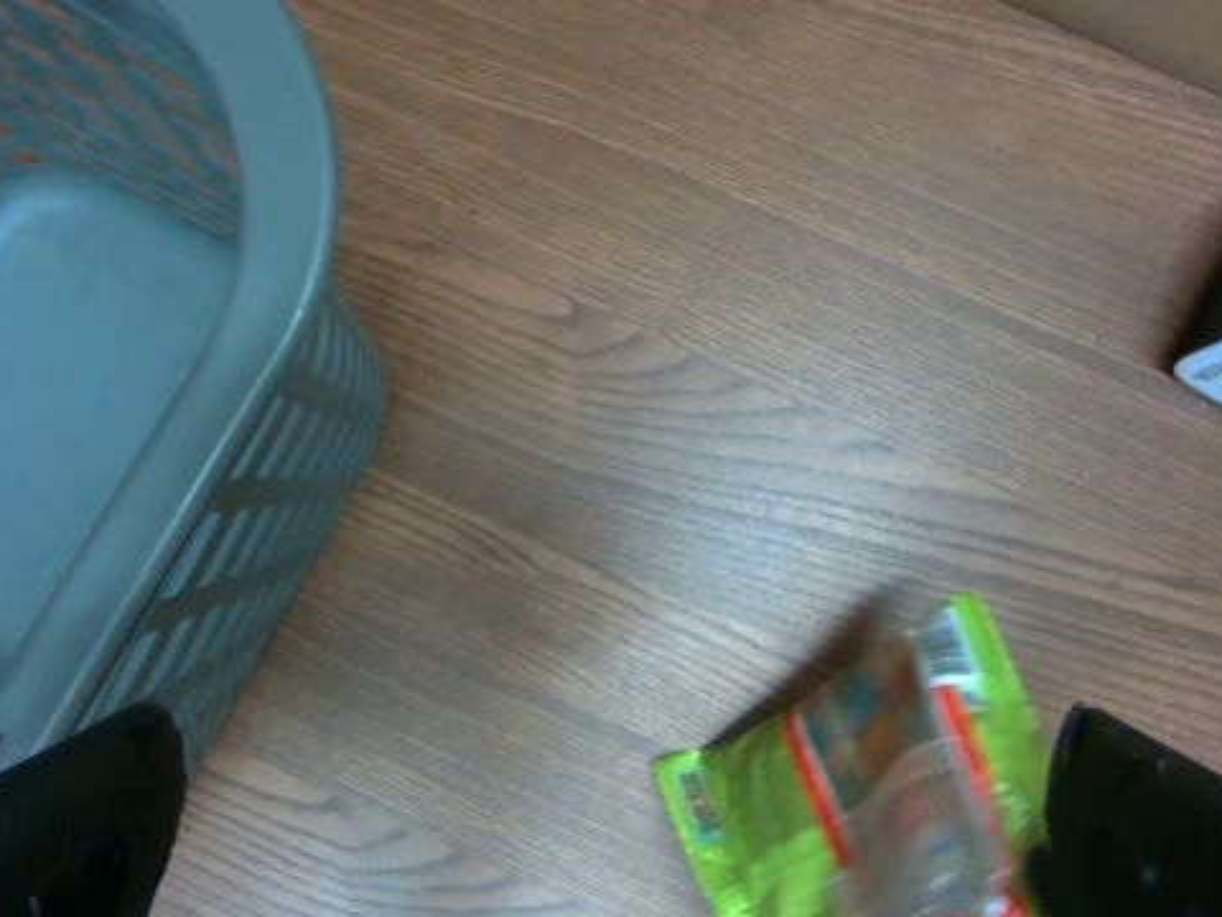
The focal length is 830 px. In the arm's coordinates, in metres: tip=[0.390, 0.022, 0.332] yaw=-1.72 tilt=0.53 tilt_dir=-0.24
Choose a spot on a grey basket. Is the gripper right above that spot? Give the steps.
Grey basket: pixel (85, 380)
Spot straight below the gripper: (575, 576)
Offset right in the image ≈ -0.259 m
Offset up in the image ≈ 0.101 m
Image right, in the arm's axes = (cos(yaw), sin(yaw)) = (cos(-1.72), sin(-1.72)) = (-0.149, -0.989)
Image up, in the arm's axes = (-sin(yaw), cos(yaw)) = (0.989, -0.149)
Move = offset right · image right + offset up · image up = -0.259 · (-0.149, -0.989) + 0.101 · (0.989, -0.149) = (0.138, 0.241) m
New position = tip + move = (0.390, 0.022) + (0.138, 0.241) = (0.528, 0.263) m
Distance to move = √(0.138² + 0.241²) = 0.278 m
Lined up (within 0.02 m)? 0.278 ≥ 0.02, so no
